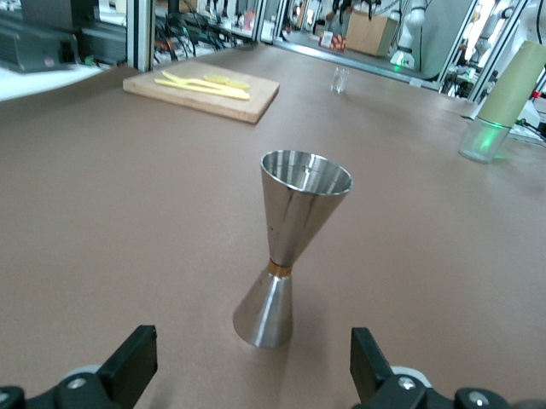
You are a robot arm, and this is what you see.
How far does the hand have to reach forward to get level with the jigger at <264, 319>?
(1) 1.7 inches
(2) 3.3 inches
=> (1) 1.7 inches
